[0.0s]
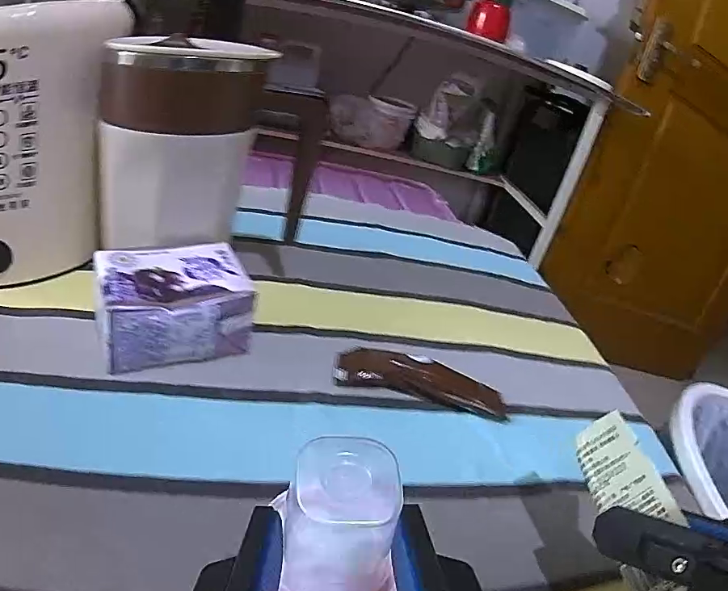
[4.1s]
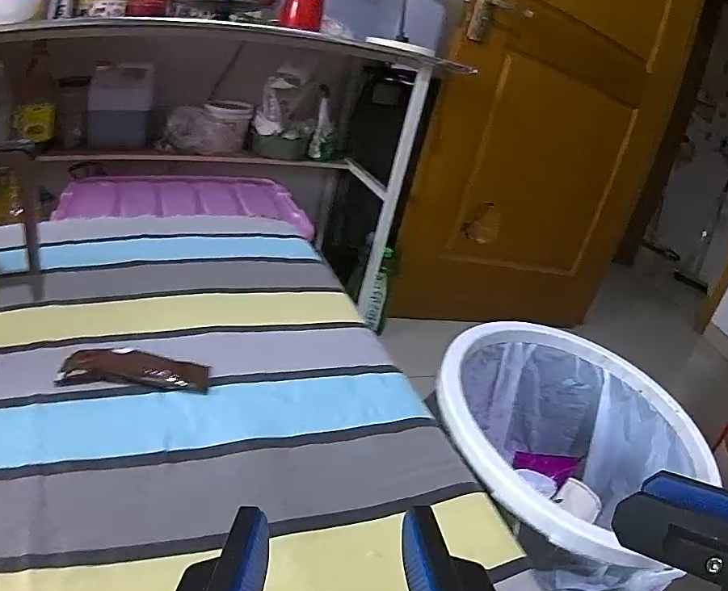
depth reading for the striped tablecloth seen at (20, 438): 19.9cm
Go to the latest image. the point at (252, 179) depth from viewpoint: 122.9cm
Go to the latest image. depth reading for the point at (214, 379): 27.5cm
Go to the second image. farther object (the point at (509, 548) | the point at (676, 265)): The point at (676, 265)
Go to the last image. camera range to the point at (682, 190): 283.0cm
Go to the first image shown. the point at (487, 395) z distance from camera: 25.3cm
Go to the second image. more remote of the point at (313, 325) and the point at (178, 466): The point at (313, 325)
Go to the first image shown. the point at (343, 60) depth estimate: 119.9cm
